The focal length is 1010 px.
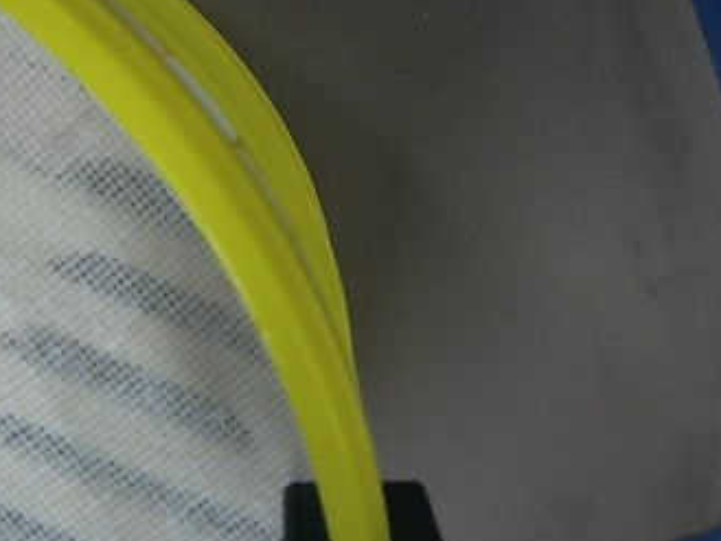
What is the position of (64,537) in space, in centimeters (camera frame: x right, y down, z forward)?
(-4.5, 4.1, 15.6)

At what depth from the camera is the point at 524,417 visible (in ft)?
0.848

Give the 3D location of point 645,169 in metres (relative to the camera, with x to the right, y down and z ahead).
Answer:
(0.068, -0.024, 0.248)

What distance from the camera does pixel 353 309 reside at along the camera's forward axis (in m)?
0.250

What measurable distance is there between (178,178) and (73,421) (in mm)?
58

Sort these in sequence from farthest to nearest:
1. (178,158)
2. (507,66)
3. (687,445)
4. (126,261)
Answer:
(687,445) → (507,66) → (126,261) → (178,158)

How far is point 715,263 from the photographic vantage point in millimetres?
253

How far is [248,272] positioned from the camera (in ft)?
0.376

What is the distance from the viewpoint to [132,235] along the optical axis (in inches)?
5.67

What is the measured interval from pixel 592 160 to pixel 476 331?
50 mm

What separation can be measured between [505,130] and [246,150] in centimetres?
13.7

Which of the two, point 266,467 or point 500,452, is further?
point 500,452

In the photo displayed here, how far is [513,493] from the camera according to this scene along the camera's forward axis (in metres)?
0.262

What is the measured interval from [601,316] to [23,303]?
0.152m

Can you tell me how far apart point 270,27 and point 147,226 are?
107mm

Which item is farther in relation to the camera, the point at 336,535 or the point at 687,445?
the point at 687,445

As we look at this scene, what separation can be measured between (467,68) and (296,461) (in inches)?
4.77

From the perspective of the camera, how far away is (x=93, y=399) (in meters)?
0.152

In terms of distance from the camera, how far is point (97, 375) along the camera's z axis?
0.495 ft

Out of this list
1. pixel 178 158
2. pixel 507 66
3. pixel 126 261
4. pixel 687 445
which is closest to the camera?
pixel 178 158

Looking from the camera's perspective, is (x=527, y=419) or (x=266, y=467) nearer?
(x=266, y=467)

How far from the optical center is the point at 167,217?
5.60 inches

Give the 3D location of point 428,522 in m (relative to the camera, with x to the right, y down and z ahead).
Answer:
(0.009, 0.035, 0.147)
